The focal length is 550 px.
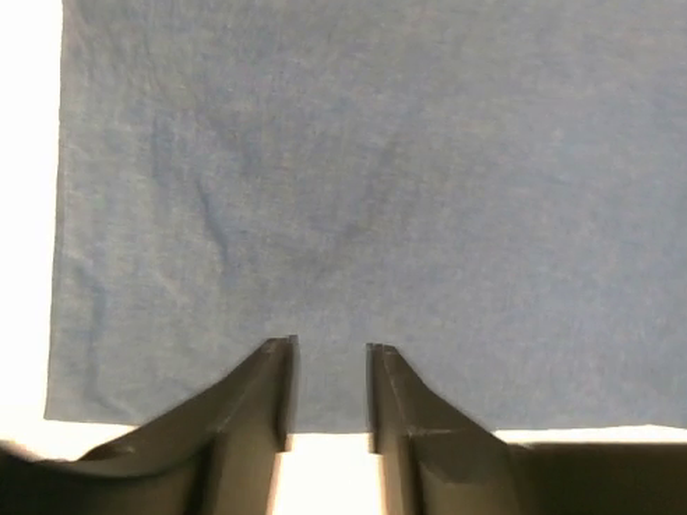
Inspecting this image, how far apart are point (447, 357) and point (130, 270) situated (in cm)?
19.3

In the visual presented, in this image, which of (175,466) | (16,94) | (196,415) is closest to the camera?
(175,466)

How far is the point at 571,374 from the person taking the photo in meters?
0.37

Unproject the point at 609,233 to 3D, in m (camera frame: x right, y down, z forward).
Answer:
(0.168, -0.015, 0.344)

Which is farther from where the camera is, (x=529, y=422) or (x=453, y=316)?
(x=529, y=422)

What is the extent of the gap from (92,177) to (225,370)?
0.12 meters

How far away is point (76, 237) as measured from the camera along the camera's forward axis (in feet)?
0.86

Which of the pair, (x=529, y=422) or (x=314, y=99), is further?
(x=529, y=422)

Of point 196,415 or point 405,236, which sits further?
point 405,236

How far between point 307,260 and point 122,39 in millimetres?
134

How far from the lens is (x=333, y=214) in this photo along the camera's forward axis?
29.3 centimetres

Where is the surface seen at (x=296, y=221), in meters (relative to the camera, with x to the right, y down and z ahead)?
(-0.024, -0.019, 0.288)

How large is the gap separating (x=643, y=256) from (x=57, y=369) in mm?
359

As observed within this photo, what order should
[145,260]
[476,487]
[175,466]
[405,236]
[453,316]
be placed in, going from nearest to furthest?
[476,487] < [175,466] < [145,260] < [405,236] < [453,316]

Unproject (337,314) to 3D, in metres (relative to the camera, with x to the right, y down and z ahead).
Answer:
(-0.004, 0.033, 0.312)

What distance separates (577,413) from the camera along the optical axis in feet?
1.28

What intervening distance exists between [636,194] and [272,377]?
0.29m

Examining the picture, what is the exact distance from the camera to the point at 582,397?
0.38 meters

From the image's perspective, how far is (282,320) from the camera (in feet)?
1.00

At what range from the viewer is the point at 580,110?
12.14 inches

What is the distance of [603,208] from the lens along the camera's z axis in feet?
1.10

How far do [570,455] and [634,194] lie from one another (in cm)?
35.2

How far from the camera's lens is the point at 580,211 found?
33.2 centimetres
